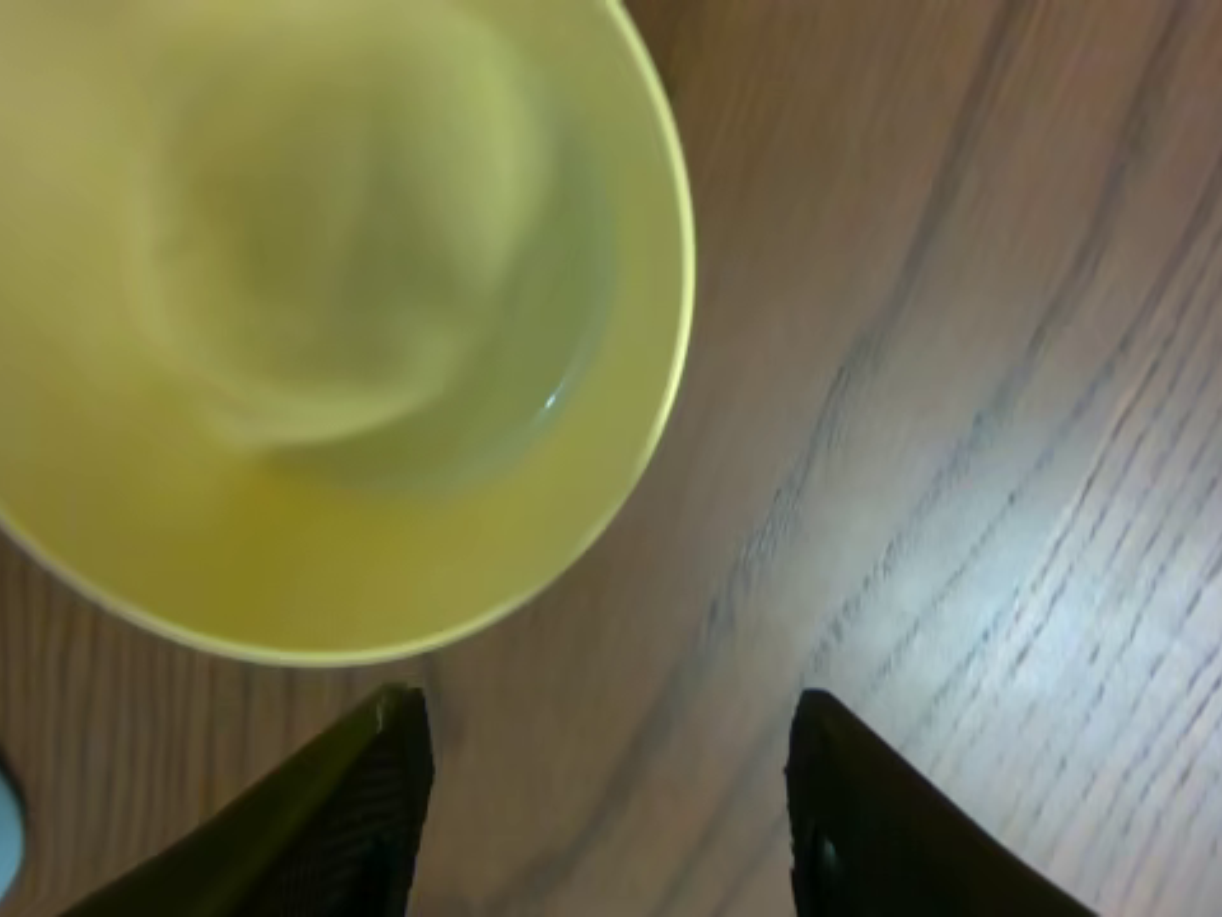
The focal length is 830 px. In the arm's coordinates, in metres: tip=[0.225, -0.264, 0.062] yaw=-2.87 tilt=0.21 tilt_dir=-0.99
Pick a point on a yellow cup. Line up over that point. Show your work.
Yellow cup: at (314, 510)
Going straight down, the gripper lands at: (624, 546)
Error right in the picture ~ -0.061 m
Error up in the picture ~ 0.009 m
Picture right, in the arm's axes = (cos(yaw), sin(yaw)) = (cos(-2.87), sin(-2.87)) = (-0.963, -0.268)
Picture up, in the arm's axes = (-sin(yaw), cos(yaw)) = (0.268, -0.963)
Move = error right * picture right + error up * picture up = -0.061 * (-0.963, -0.268) + 0.009 * (0.268, -0.963) = (0.061, 0.008) m
Target = tip + move = (0.225, -0.264) + (0.061, 0.008) = (0.286, -0.256) m
Distance to move = sqrt(0.061**2 + 0.008**2) = 0.062 m
Lined up to begin with (within 0.02 m)? 0.062 >= 0.02, so no
